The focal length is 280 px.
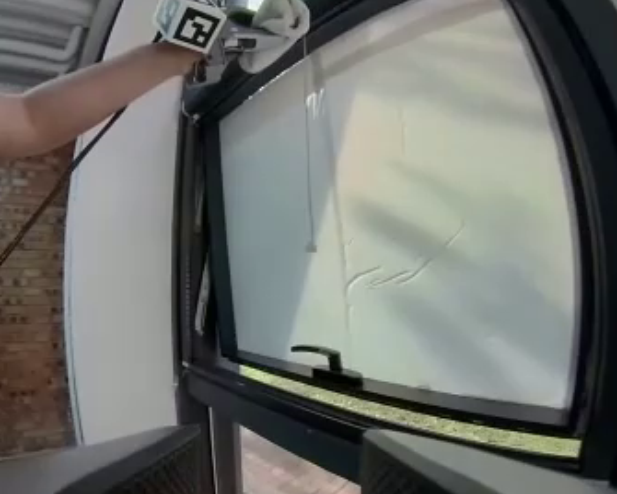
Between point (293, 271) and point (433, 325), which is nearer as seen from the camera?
point (433, 325)

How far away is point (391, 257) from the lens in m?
0.447

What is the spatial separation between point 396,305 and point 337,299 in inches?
4.56

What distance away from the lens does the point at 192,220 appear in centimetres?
68.8

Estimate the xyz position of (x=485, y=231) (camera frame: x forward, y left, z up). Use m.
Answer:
(0.356, -0.245, 0.028)

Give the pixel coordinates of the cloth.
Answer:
[280, 11]

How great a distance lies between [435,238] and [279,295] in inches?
13.77

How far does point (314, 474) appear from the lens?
132.6 centimetres

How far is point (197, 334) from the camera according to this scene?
646 millimetres

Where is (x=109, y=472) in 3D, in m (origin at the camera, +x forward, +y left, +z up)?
(0.042, 0.047, -0.051)

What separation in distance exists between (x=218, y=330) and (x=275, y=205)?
1.184ft

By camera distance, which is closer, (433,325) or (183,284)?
(433,325)

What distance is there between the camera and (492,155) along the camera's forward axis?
0.351 m

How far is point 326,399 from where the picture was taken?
0.420m

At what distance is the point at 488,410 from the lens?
0.301m

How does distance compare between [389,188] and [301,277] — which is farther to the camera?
[301,277]

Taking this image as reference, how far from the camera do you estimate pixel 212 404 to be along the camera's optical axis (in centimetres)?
52.3

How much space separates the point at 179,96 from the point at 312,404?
899 millimetres
